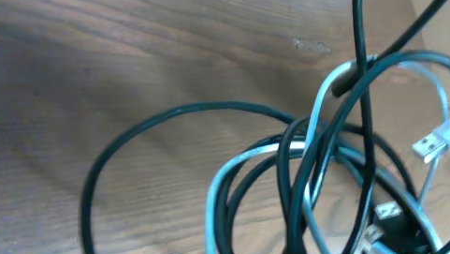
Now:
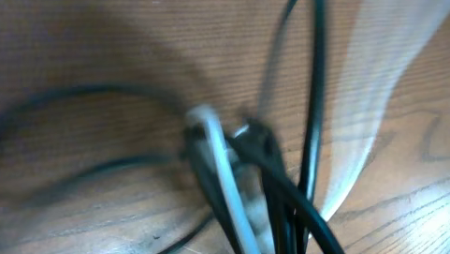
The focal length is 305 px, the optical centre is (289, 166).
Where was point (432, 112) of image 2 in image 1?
[334, 195]
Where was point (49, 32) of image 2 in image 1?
out of view
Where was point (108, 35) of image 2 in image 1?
[54, 139]
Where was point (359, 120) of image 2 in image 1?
[271, 203]
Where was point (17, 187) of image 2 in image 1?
out of view
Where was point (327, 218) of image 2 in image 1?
out of view
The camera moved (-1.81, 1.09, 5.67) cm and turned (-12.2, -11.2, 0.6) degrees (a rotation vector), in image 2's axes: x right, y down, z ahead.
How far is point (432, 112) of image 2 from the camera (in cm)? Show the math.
Same point in image 1: (334, 195)
Lens distortion: small
Without the rotation = (334, 195) rotated by (12.2, 11.2, -0.6) degrees = (398, 129)
Parallax in x = 398 - 432 = -34 px
Pixels from centre = 398 - 289 = 109 px
Depth = (focal length * move right - pixels from centre * move ahead) / parallax = (305 * (-1.81) - 109 * 5.67) / (-34) = (-552.05 - 618.03) / (-34) = -1170.08 / (-34) = 34.4 cm
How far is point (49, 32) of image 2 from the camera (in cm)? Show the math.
Same point in image 1: out of view, so can't triangulate
Depth by eye ~ 15.8 cm
